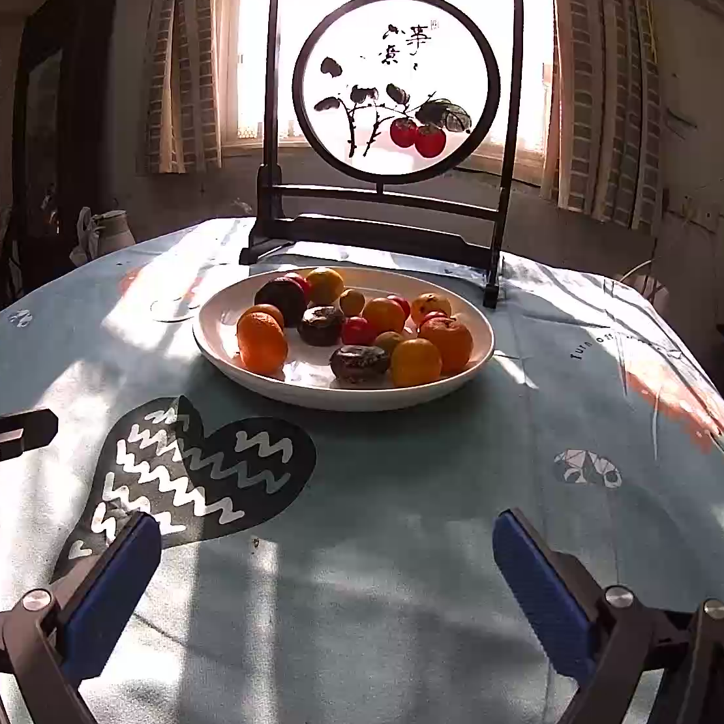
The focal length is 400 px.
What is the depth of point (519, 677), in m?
0.13
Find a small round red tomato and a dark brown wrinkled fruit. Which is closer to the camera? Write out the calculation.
Small round red tomato: at (359, 332), depth ≈ 32.9 cm
Dark brown wrinkled fruit: at (355, 364), depth ≈ 27.9 cm
Depths: 27.9 < 32.9
Closer to the camera: dark brown wrinkled fruit
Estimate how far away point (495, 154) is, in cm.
87.9
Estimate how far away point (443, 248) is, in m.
0.52
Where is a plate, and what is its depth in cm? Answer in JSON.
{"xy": [304, 367], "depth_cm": 31.4}
